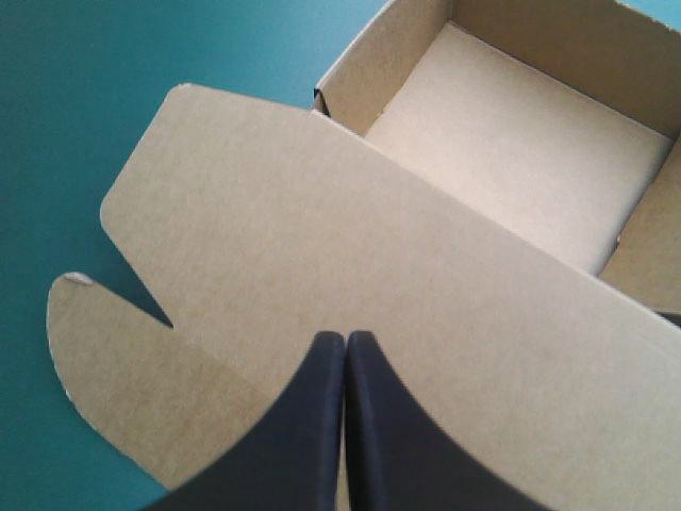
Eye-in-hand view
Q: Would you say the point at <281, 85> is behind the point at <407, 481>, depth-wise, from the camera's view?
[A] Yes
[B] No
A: [A]
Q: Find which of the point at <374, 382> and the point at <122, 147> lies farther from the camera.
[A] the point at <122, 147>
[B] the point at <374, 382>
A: [A]
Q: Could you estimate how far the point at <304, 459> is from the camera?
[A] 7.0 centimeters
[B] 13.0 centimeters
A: [A]
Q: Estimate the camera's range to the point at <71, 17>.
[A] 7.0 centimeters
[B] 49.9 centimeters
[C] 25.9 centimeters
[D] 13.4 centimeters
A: [B]
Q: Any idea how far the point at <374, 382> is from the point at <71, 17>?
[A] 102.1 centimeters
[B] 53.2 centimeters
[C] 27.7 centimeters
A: [B]
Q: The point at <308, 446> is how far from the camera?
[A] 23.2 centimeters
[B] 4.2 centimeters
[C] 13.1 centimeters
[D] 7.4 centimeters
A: [D]
